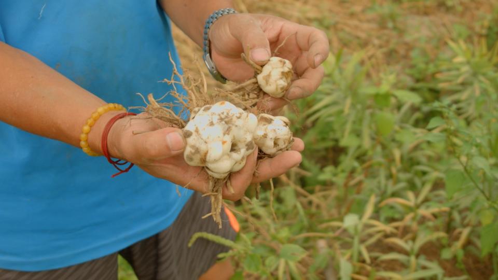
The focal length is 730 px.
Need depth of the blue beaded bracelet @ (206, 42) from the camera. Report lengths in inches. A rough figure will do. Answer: 30
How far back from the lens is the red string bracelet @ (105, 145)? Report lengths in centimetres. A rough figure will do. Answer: 60
